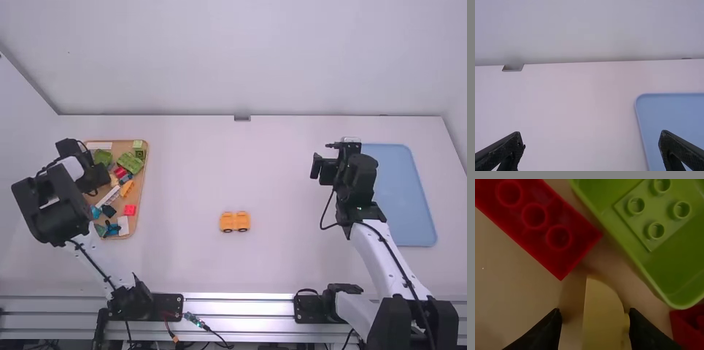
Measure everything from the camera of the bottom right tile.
(1) To aim at the green hollow block @ (675, 261), where should the TCP go, across and up or down?
Solution: Right 4.0 cm and up 4.4 cm
(2) To aim at the red brick @ (546, 225), where should the TCP go, across and up or down?
Solution: Left 2.5 cm and up 5.9 cm
(3) Report the distance the red brick @ (546, 225) lies ahead of the fingertips along the gripper's heading.
Solution: 0.6 cm
(4) Measure how far the pale yellow block @ (604, 318) is from the gripper's fingertips.
Solution: 1.8 cm
